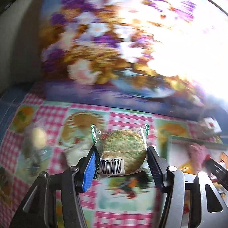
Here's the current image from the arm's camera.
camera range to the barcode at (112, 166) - 9.2cm.
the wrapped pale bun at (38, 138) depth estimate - 20.5cm.
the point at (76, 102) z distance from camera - 31.4cm.
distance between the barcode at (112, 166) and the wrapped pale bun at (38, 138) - 21.2cm.
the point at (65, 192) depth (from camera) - 4.6cm.
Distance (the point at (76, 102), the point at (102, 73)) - 12.4cm.
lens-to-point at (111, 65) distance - 23.6cm.
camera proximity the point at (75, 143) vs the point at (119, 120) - The point at (75, 143).
